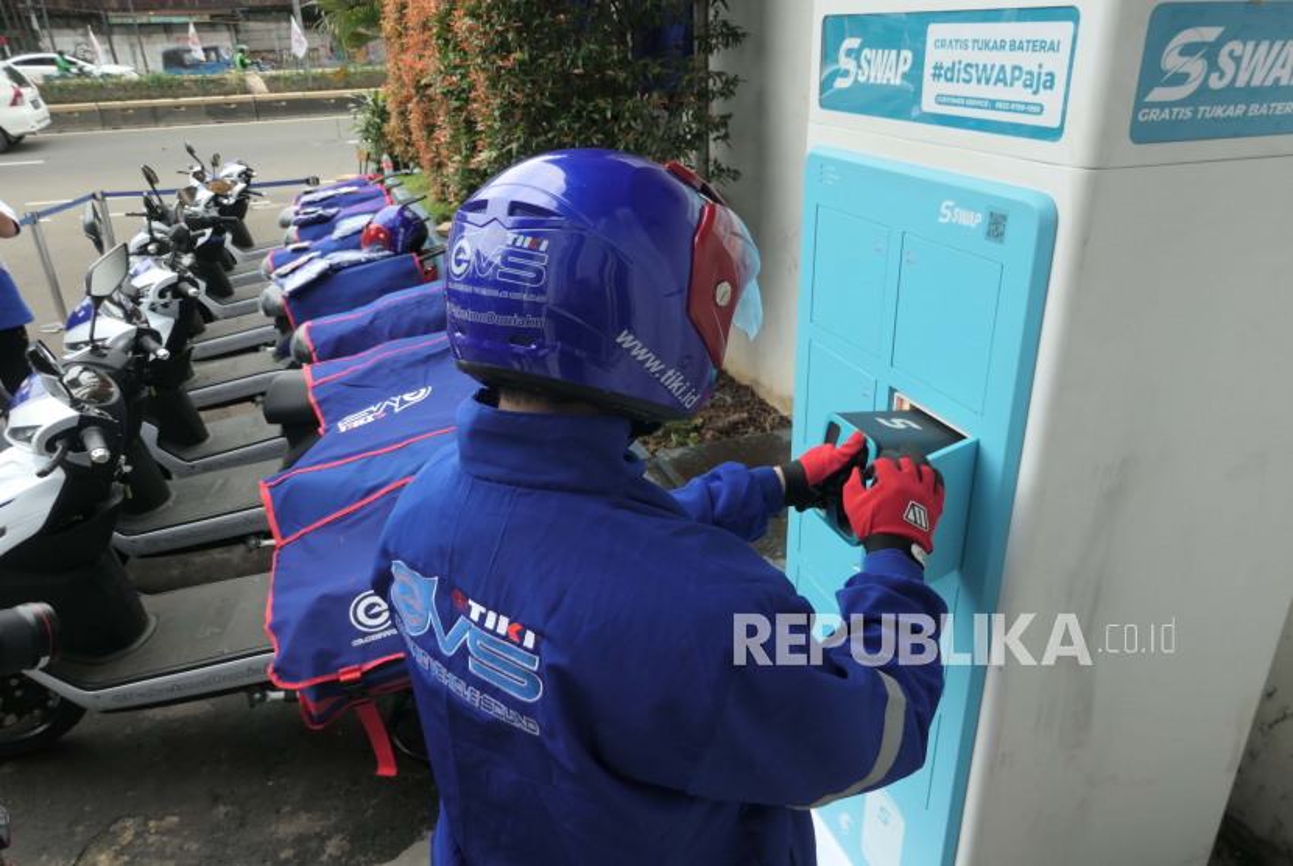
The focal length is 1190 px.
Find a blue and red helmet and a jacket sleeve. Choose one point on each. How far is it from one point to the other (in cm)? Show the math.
Blue and red helmet: at (598, 284), depth ≈ 126.1 cm
Jacket sleeve: at (827, 697), depth ≈ 120.5 cm
Gap across the image ≈ 48.5 cm
Depth gap = 126.1 − 120.5 = 5.6 cm
Total distance = √(gap across the image² + depth gap²) = √(48.5² + 5.6²) = 48.8 cm
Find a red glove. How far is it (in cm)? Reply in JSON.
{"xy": [896, 502], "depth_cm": 143.4}
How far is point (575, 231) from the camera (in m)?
1.255
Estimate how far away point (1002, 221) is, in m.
1.452
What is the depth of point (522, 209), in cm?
128.2
